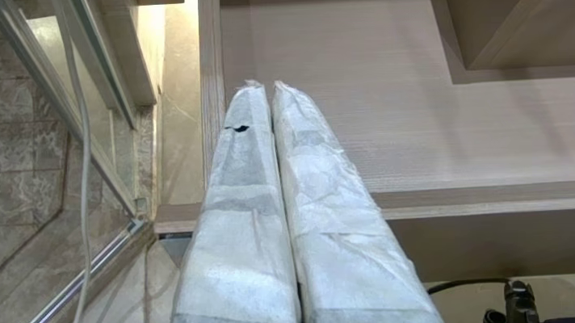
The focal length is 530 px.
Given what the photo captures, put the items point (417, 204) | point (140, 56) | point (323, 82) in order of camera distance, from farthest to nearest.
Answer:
point (140, 56) → point (323, 82) → point (417, 204)

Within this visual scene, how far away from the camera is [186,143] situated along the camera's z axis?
0.732 metres

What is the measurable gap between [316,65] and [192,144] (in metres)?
0.275

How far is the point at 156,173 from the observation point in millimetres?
689

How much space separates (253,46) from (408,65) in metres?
0.155

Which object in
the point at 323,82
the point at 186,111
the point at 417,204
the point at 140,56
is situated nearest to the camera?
the point at 417,204

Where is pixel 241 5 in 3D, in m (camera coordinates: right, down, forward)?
(-0.050, -0.165, 0.544)

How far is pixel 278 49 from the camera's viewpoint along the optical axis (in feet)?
1.731

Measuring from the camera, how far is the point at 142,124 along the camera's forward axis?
0.698 m

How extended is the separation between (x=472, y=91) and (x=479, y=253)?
0.171 meters

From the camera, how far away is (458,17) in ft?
1.790

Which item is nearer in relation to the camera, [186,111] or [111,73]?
[111,73]

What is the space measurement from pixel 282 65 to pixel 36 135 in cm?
37.9

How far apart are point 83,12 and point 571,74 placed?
479 millimetres

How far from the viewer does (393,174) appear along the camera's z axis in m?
0.490

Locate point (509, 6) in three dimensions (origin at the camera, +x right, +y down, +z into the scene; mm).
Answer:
(184, -132, 460)

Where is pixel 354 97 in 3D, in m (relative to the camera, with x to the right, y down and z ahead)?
(0.062, -0.063, 0.516)

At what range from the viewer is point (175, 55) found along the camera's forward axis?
789 millimetres

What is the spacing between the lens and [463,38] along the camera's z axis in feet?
1.770

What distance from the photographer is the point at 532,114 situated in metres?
0.529

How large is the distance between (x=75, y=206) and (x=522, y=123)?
518 mm

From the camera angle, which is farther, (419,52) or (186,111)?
(186,111)

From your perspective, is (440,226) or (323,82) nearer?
(440,226)
